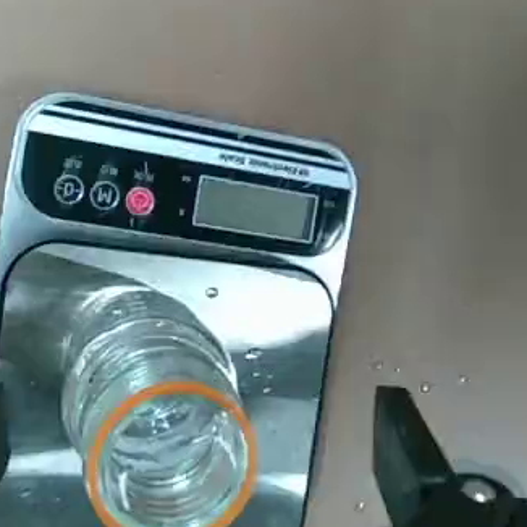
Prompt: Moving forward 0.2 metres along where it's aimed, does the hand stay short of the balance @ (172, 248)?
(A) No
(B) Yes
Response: (A) No

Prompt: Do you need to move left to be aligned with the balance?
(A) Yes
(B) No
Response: (A) Yes

